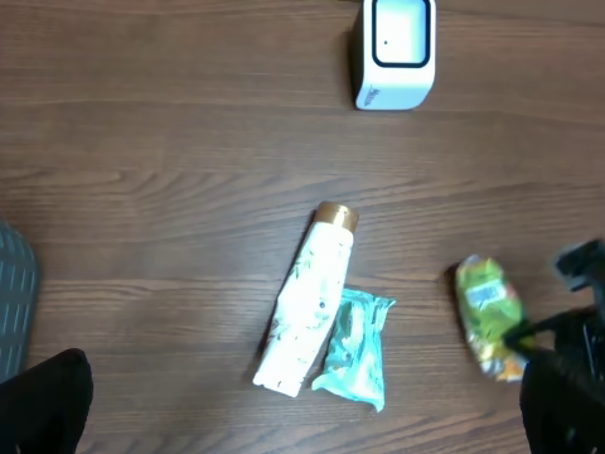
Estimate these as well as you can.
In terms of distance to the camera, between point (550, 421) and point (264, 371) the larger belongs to point (264, 371).
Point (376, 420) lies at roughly 45.5 cm from the camera.
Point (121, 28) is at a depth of 50.1 cm.
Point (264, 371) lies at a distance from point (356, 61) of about 38.5 cm.
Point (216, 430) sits 42.7 cm from the camera.
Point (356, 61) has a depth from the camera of 51.7 cm.
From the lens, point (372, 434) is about 45.1 cm away.
